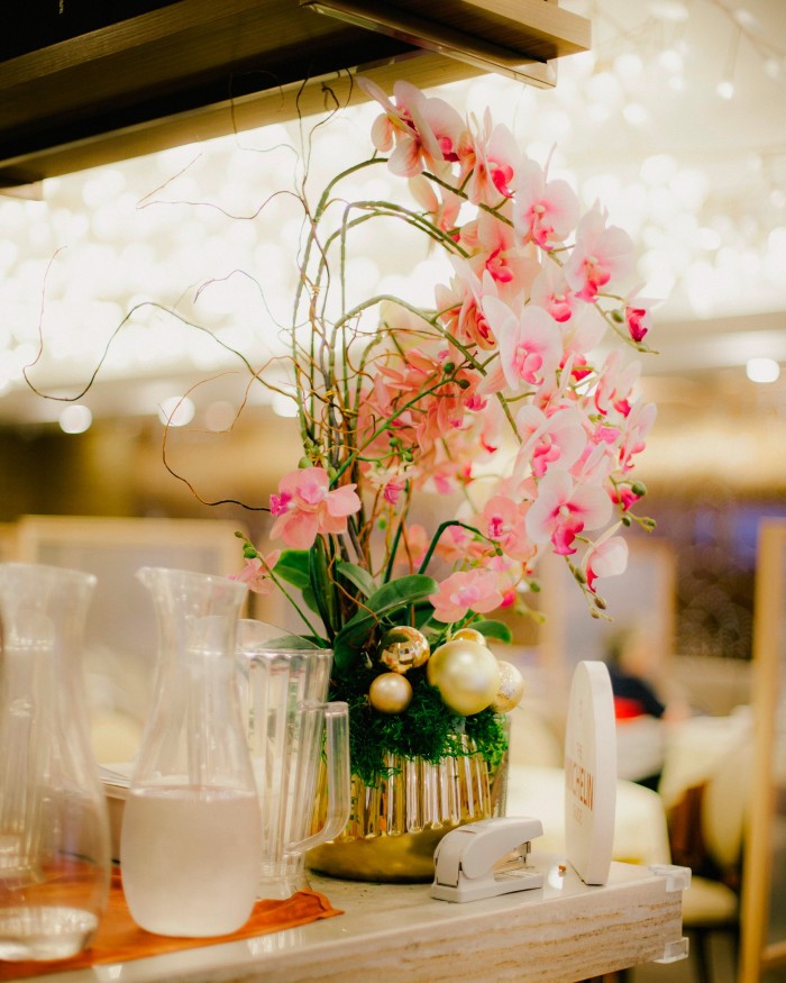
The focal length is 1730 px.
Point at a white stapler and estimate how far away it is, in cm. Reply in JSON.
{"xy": [486, 859], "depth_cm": 138.9}
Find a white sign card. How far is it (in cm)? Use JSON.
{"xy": [590, 773], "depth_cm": 146.4}
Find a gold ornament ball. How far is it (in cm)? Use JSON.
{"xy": [464, 675], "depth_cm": 143.7}
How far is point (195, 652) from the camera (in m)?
1.238
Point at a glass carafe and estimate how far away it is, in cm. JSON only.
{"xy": [191, 770], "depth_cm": 122.9}
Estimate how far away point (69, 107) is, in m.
1.645
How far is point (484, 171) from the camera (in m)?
1.408
